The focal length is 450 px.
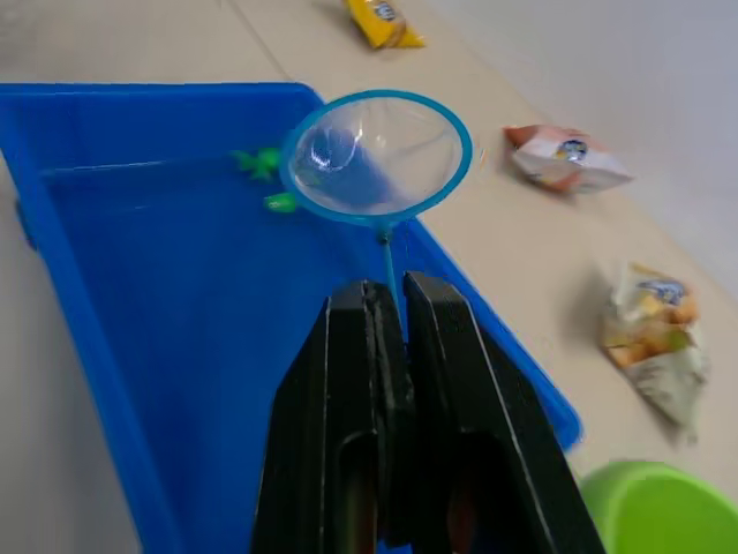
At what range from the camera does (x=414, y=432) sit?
0.06 meters

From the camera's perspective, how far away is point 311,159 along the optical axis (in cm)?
18.8

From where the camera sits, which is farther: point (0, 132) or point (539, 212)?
point (539, 212)

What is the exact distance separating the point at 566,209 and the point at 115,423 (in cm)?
47.2

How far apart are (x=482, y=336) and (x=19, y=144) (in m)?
0.24

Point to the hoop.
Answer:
(374, 156)

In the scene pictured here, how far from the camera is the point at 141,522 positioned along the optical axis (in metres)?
0.13

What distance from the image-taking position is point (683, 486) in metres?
0.21

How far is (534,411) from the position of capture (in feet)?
0.20

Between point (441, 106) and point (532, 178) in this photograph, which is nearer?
point (441, 106)

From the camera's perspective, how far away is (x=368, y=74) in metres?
0.51

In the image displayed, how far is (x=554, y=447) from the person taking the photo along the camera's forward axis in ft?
0.19

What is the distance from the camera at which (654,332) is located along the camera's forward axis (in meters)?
0.35

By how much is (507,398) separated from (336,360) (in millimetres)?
24

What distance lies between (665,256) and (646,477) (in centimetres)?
38.2

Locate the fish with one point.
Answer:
[279, 202]

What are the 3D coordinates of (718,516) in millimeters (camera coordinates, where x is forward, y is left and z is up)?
(212, -166, -115)

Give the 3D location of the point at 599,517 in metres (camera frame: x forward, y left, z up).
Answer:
(0.185, -0.095, -0.101)

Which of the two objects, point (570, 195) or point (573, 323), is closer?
point (573, 323)
